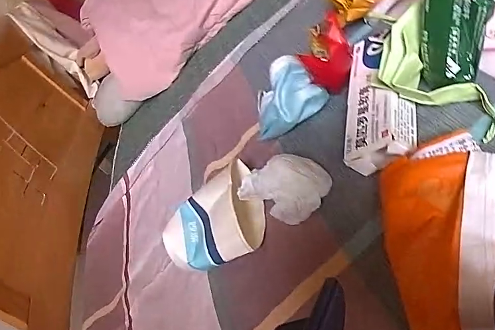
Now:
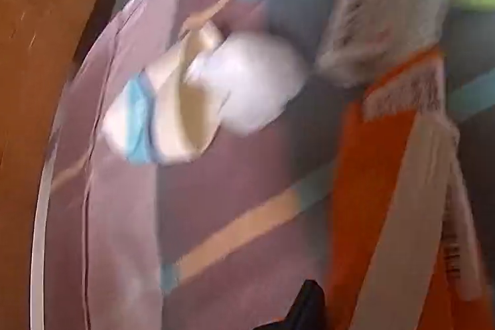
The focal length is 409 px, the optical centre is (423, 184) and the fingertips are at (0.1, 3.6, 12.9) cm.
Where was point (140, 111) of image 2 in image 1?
[195, 228]
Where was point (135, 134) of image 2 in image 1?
[192, 246]
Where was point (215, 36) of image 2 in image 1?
[246, 167]
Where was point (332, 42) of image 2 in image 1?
[353, 145]
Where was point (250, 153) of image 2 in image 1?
[302, 234]
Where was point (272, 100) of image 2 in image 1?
[315, 194]
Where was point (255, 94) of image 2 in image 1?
[302, 191]
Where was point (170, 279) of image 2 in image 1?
out of view
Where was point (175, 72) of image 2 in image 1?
[227, 190]
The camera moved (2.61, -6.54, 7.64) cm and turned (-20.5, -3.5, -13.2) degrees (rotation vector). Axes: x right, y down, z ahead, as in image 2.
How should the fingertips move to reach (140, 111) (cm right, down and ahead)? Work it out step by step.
In image 1: (195, 228)
Lens distortion: too large to triangulate
Depth ≈ 21.4 cm
Right of the camera ≈ -18.2 cm
Down from the camera ≈ -4.7 cm
Offset = (right, down, depth) - fingertips = (-18.2, -4.7, 21.4) - (0.1, 3.6, 12.9) = (-18.3, -8.3, 8.5) cm
Between the fingers? no
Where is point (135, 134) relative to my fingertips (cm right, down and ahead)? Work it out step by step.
In image 1: (192, 246)
Lens distortion: too large to triangulate
Depth ≈ 21.6 cm
Right of the camera ≈ -18.8 cm
Down from the camera ≈ -3.2 cm
Offset = (right, down, depth) - fingertips = (-18.8, -3.2, 21.6) - (0.1, 3.6, 12.9) = (-18.9, -6.8, 8.7) cm
Between the fingers? no
